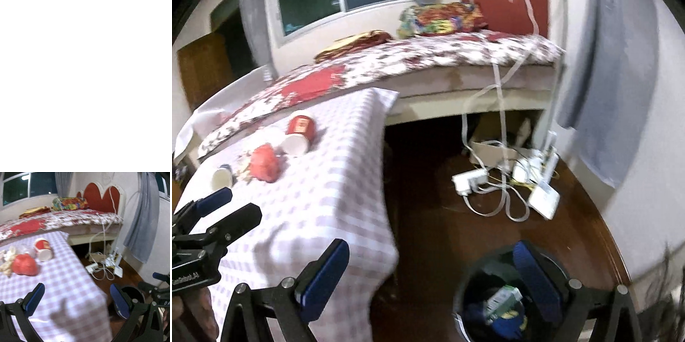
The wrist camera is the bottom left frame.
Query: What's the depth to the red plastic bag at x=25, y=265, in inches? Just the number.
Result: 7.4
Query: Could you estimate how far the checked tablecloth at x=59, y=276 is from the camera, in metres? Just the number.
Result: 0.222
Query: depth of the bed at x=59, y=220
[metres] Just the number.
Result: 0.532
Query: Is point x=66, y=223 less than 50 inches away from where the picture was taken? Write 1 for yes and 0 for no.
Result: 1
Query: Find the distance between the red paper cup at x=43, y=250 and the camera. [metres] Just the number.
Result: 0.244
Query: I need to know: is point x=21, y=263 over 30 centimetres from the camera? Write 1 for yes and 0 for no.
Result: 0
